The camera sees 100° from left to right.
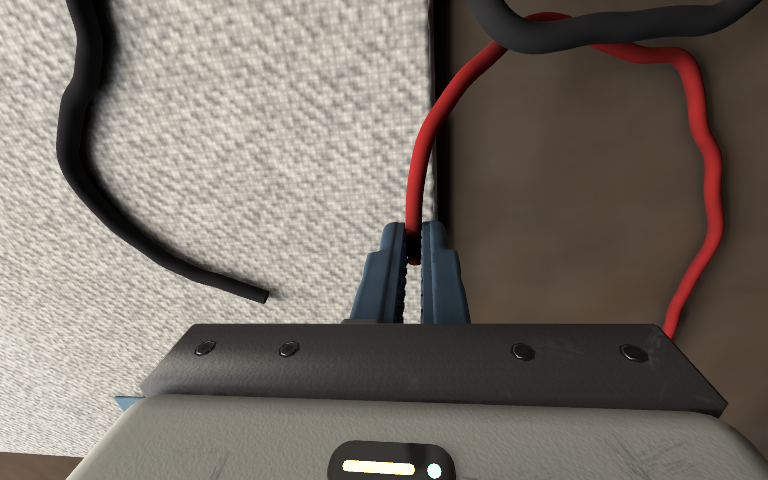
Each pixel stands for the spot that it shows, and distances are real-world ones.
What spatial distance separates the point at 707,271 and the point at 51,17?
0.470m

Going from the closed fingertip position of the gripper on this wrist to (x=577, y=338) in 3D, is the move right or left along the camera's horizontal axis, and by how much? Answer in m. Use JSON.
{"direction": "right", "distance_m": 0.025}

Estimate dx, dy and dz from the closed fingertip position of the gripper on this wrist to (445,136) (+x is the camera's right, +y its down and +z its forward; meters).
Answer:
(0.025, -0.068, 0.052)

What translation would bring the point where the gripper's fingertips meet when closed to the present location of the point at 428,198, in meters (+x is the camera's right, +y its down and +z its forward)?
(0.015, -0.028, 0.059)

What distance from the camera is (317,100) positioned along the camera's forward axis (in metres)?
0.200

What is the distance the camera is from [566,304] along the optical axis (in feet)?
0.882

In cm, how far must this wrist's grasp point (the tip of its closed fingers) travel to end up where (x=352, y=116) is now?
9.3

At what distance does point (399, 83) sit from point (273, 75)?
77 millimetres

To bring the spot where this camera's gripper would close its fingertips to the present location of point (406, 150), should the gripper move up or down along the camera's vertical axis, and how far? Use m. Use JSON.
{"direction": "up", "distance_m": 0.057}

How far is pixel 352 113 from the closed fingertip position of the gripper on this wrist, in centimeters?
9.4

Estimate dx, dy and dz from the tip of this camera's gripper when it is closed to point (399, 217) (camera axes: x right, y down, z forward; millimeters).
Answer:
(-4, -16, 69)

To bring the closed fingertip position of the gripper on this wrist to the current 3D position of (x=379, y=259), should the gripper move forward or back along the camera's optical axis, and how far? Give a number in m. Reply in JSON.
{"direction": "back", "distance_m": 0.035}

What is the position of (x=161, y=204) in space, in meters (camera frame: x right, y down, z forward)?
(-0.171, -0.027, 0.248)

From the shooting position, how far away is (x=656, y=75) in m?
0.187

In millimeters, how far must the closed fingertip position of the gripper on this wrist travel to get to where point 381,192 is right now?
71

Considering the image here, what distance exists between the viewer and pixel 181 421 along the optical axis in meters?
0.059

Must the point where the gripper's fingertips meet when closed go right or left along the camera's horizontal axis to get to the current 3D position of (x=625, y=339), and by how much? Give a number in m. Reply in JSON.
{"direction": "right", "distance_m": 0.034}

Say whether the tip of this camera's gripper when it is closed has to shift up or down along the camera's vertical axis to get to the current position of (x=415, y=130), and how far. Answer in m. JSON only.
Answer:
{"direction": "up", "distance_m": 0.068}

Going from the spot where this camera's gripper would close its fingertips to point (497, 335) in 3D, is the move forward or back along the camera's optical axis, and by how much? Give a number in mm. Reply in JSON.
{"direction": "back", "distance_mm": 92}

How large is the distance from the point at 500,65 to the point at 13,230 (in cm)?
40.7
